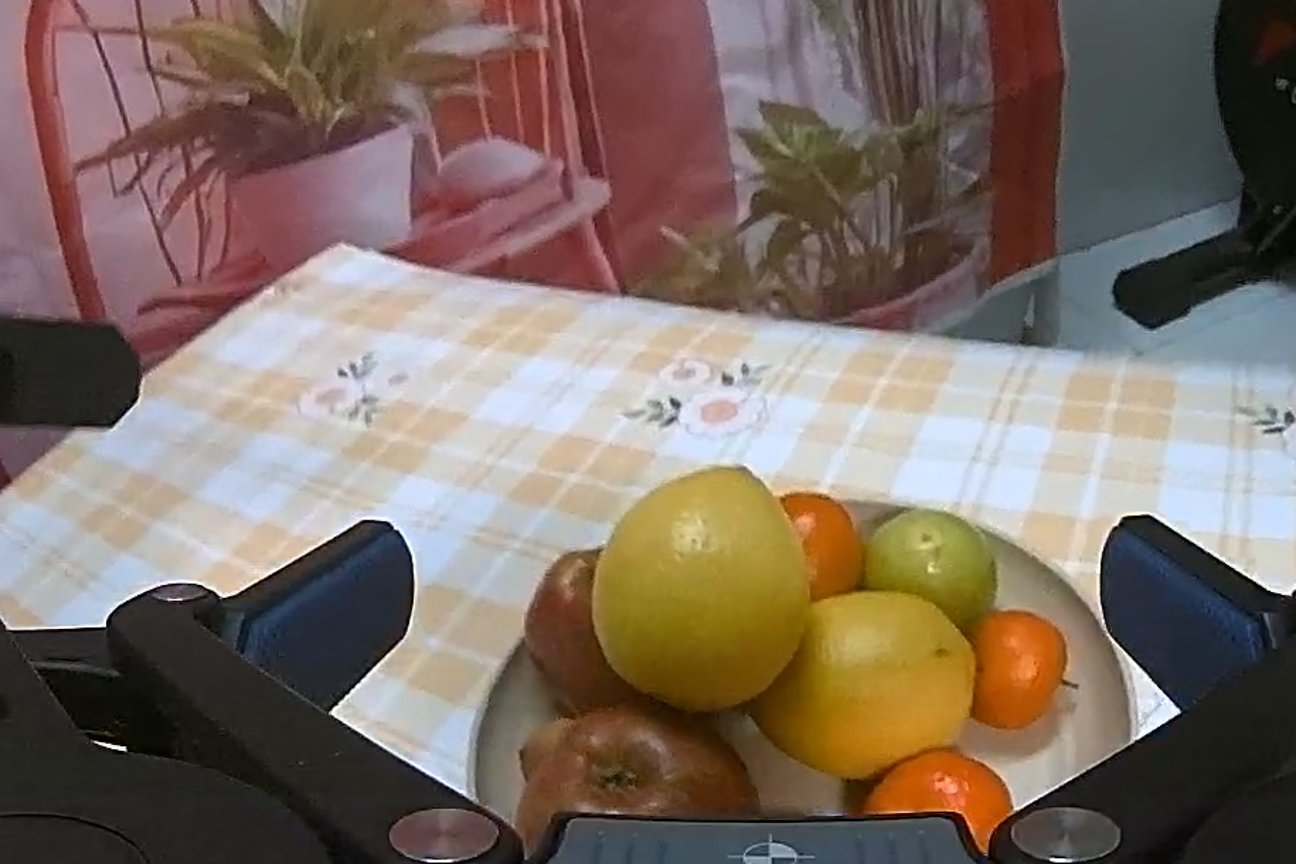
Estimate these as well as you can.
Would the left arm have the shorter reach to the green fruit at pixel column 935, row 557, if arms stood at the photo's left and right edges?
no
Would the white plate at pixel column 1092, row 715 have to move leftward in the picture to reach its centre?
yes
